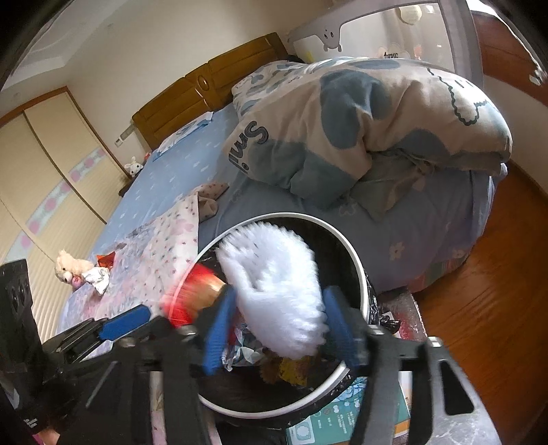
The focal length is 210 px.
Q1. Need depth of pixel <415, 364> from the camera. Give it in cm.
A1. 6.1

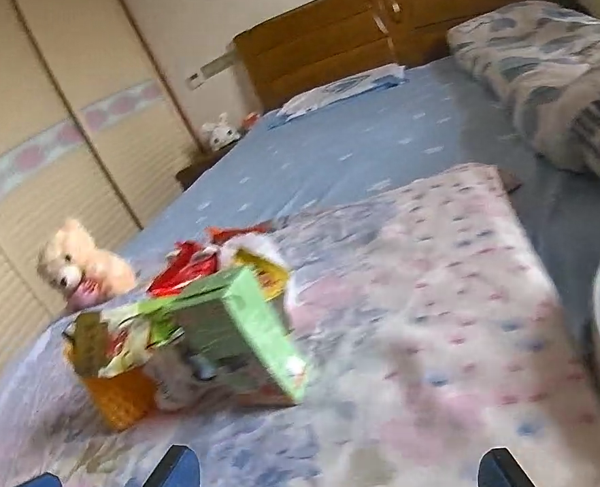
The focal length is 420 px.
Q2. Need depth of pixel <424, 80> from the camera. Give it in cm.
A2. 159.7

